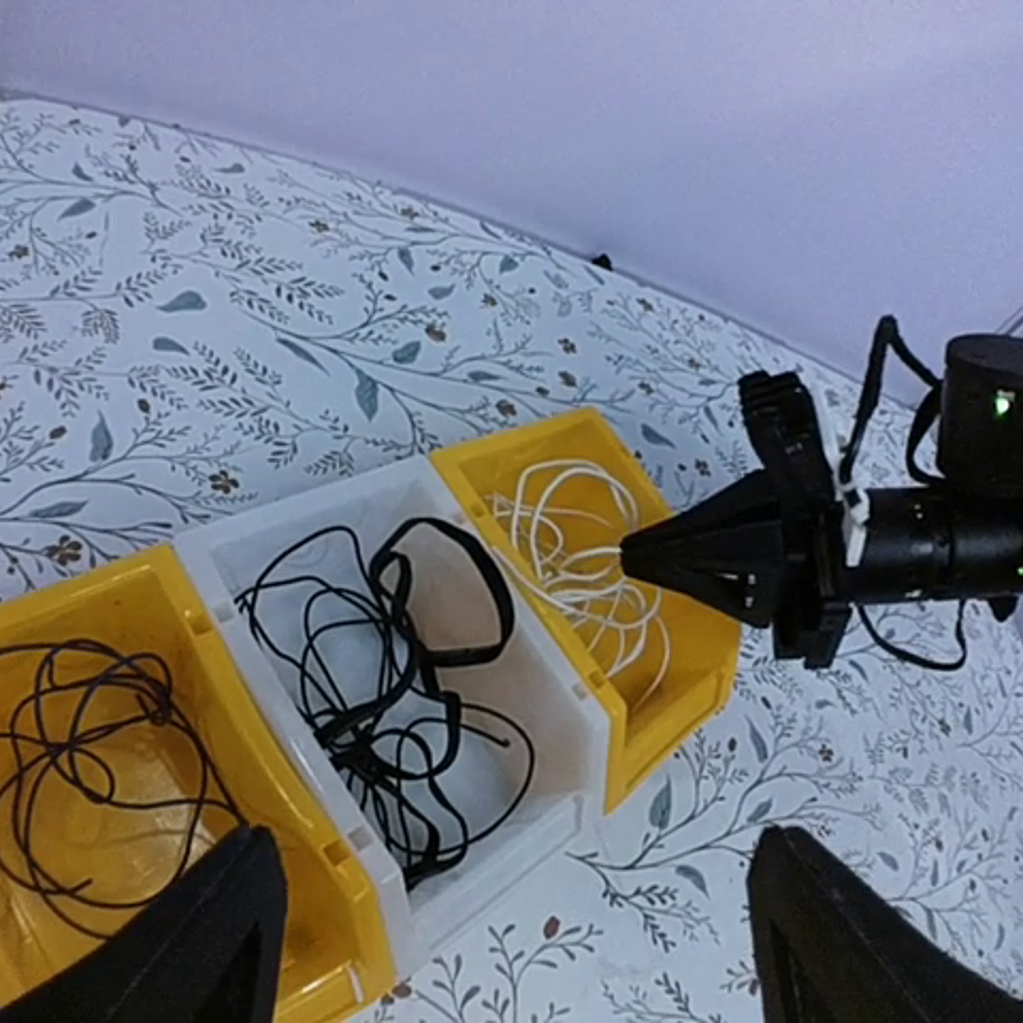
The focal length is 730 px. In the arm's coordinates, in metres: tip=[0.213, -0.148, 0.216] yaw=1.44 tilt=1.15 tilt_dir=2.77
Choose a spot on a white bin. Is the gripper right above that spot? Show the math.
White bin: at (533, 683)
Spot straight below the gripper: (260, 919)
Gap right in the image ≈ 0.087 m
Gap up in the image ≈ 0.103 m
Image right, in the arm's axes = (cos(yaw), sin(yaw)) = (cos(1.44), sin(1.44)) = (0.130, 0.991)
Image up, in the arm's axes = (-sin(yaw), cos(yaw)) = (-0.991, 0.130)
Move = gap right × image right + gap up × image up = 0.087 × (0.130, 0.991) + 0.103 × (-0.991, 0.130) = (-0.091, 0.100) m
Goal = tip + move = (0.213, -0.148) + (-0.091, 0.100) = (0.122, -0.048) m
Distance to move = √((-0.091)² + 0.100²) = 0.135 m
Lined up (within 0.02 m)? 0.135 ≥ 0.02, so no
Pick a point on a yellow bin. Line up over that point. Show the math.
Yellow bin: at (135, 606)
Spot straight below the gripper: (260, 919)
Gap right in the image ≈ -0.072 m
Gap up in the image ≈ 0.094 m
Image right, in the arm's axes = (cos(yaw), sin(yaw)) = (cos(1.44), sin(1.44)) = (0.130, 0.991)
Image up, in the arm's axes = (-sin(yaw), cos(yaw)) = (-0.991, 0.130)
Move = gap right × image right + gap up × image up = -0.072 × (0.130, 0.991) + 0.094 × (-0.991, 0.130) = (-0.103, -0.059) m
Goal = tip + move = (0.213, -0.148) + (-0.103, -0.059) = (0.110, -0.207) m
Distance to move = √((-0.103)² + (-0.059)²) = 0.119 m
Lined up before moving (within 0.02 m)? 0.119 ≥ 0.02, so no
